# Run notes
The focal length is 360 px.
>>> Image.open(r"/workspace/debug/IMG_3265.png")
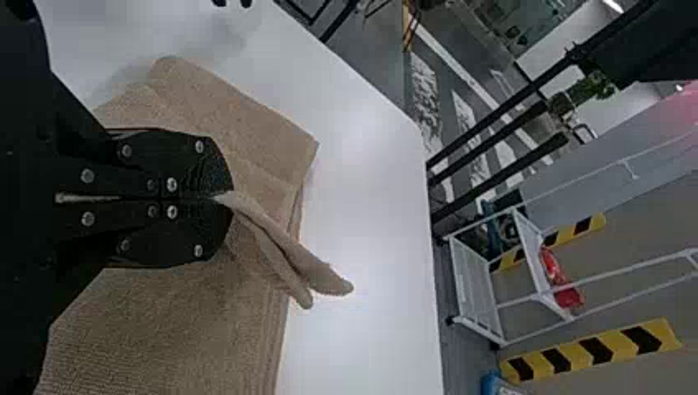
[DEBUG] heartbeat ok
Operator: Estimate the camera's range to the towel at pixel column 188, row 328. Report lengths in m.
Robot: About 0.23 meters.
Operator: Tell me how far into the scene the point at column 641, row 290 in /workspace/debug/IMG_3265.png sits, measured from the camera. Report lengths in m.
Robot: Roughly 1.51 meters from the viewpoint.
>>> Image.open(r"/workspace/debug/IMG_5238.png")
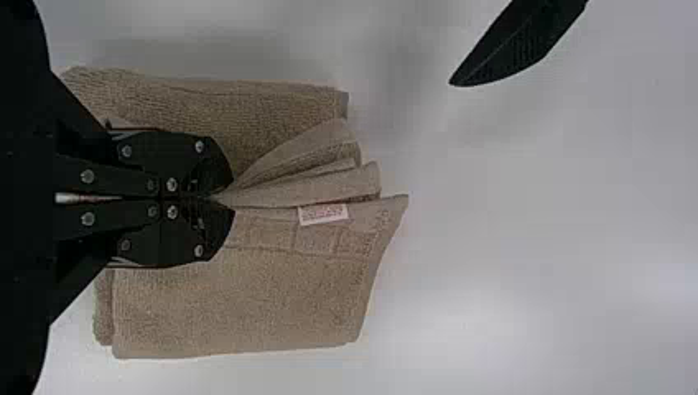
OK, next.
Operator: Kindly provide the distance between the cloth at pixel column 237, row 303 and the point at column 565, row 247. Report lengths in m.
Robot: It comes to 0.32 meters.
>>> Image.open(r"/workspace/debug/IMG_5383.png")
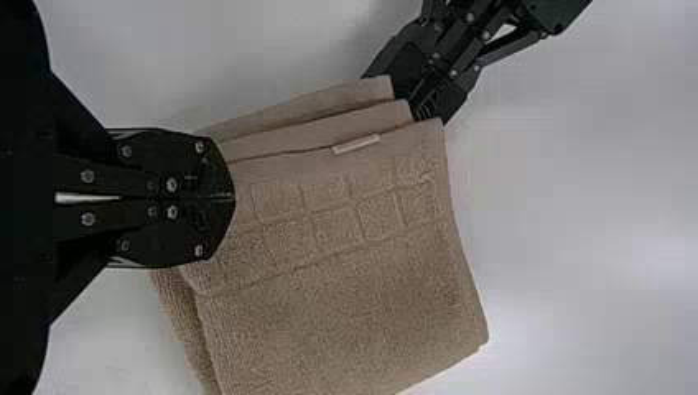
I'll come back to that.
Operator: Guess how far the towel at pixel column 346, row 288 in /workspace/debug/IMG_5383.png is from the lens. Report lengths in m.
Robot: That's 0.22 meters.
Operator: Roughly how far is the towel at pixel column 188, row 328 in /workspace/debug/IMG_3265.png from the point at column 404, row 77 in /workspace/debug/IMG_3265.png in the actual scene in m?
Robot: About 3.55 meters apart.
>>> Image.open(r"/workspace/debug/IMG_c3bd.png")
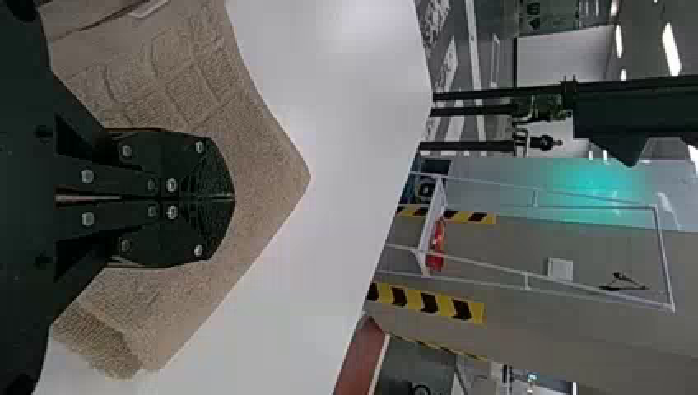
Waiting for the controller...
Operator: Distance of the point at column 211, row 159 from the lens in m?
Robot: Roughly 0.18 meters from the viewpoint.
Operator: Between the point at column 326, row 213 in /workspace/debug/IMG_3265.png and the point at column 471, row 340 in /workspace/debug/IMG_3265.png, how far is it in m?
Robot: They're about 1.81 meters apart.
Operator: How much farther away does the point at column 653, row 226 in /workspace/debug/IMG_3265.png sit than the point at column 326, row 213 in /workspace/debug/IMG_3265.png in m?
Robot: 1.33 meters, approximately.
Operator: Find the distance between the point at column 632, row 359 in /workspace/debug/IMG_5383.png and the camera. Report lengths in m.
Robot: Close to 0.39 meters.
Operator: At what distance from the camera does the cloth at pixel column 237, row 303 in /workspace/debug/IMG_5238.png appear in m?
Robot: It's about 0.26 meters away.
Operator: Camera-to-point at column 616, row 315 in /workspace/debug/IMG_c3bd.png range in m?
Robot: Roughly 1.76 meters from the viewpoint.
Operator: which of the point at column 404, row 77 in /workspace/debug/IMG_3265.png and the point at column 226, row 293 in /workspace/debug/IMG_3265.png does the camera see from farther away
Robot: The point at column 404, row 77 in /workspace/debug/IMG_3265.png, by depth.
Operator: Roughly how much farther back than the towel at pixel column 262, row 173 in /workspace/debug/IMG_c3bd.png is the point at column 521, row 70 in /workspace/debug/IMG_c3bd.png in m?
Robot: It's 9.24 meters farther away.
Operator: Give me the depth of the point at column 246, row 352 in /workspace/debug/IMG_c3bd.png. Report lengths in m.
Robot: Somewhere near 0.32 meters.
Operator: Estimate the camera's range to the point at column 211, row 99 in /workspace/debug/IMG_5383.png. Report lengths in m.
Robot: I'd say 0.22 meters.
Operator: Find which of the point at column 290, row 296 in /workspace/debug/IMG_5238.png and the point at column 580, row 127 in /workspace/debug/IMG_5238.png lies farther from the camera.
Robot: The farther one is the point at column 580, row 127 in /workspace/debug/IMG_5238.png.
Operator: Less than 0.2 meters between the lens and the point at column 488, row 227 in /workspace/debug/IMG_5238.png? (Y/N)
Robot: N
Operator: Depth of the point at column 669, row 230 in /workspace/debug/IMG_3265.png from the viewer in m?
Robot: Depth: 1.68 meters.
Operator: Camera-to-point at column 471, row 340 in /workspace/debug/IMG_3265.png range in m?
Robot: Approximately 1.91 meters.
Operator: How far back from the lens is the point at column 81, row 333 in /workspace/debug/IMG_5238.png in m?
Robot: That's 0.27 meters.
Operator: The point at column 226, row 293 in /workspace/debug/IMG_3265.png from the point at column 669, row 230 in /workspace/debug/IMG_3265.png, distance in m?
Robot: Estimated: 2.13 meters.
